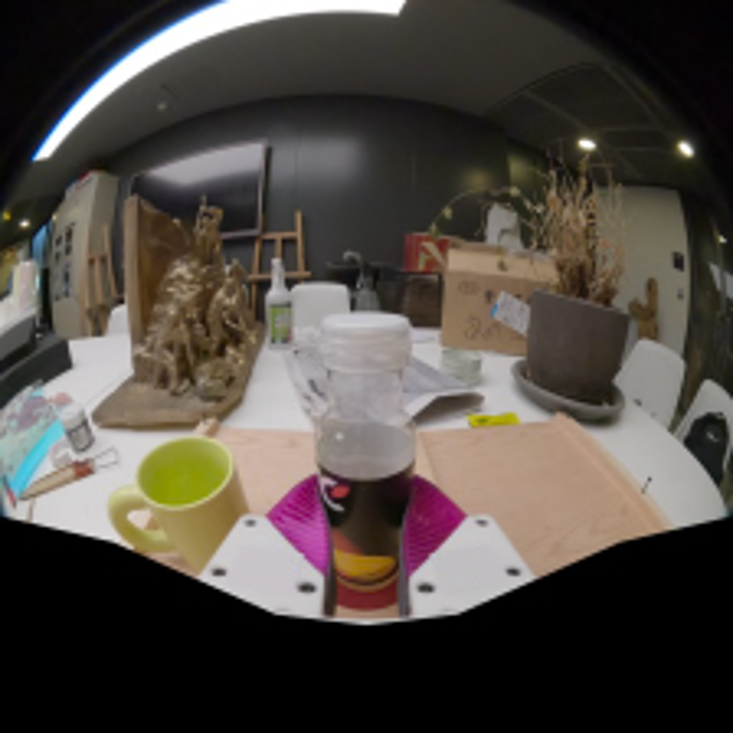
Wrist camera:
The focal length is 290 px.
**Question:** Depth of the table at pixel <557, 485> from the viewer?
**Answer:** I'd estimate 26cm.

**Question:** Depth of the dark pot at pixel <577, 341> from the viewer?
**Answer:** I'd estimate 37cm.

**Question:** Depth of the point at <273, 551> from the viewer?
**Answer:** I'd estimate 8cm.

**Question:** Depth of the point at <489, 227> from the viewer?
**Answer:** I'd estimate 191cm.

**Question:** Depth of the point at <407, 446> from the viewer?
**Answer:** I'd estimate 11cm.

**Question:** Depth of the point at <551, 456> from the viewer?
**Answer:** I'd estimate 31cm.

